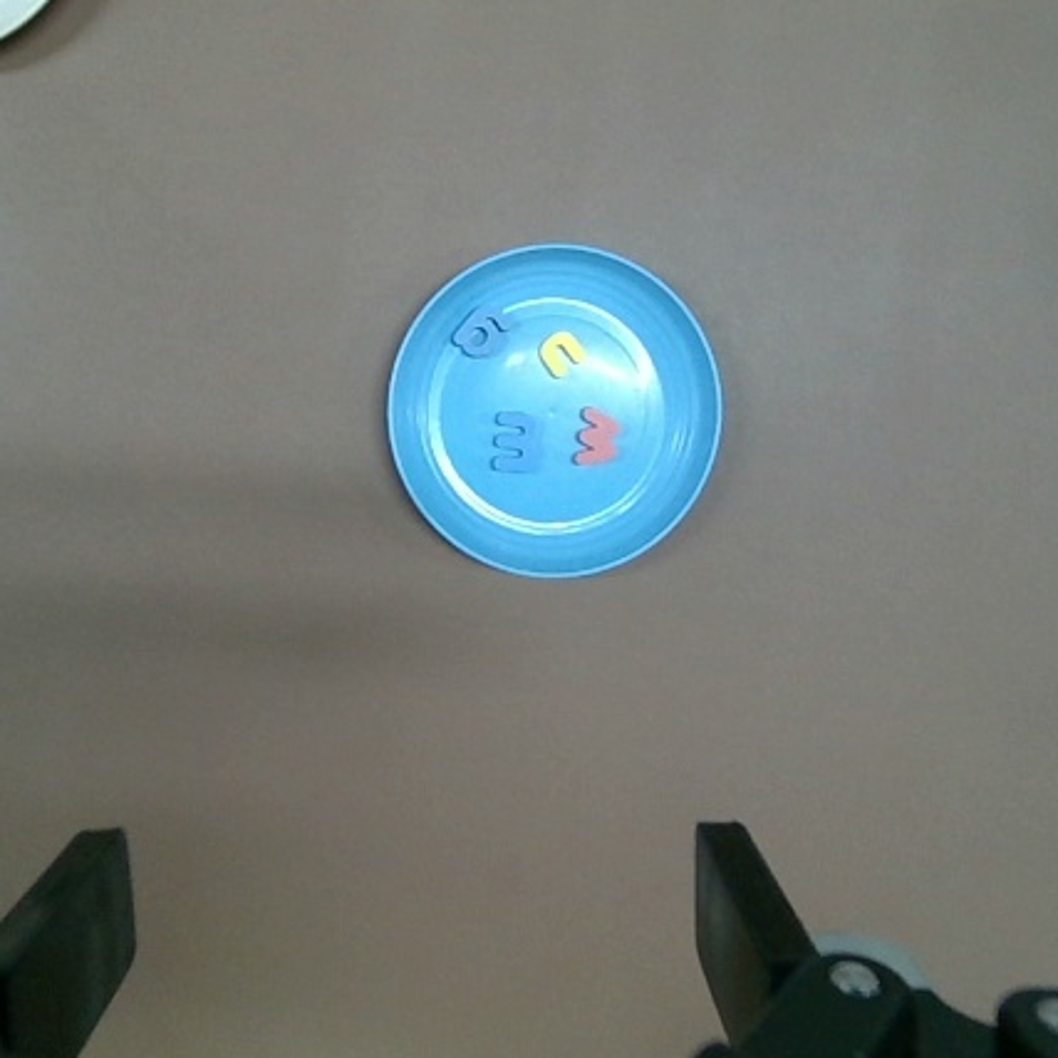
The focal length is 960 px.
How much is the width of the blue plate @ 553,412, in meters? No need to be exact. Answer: 0.20
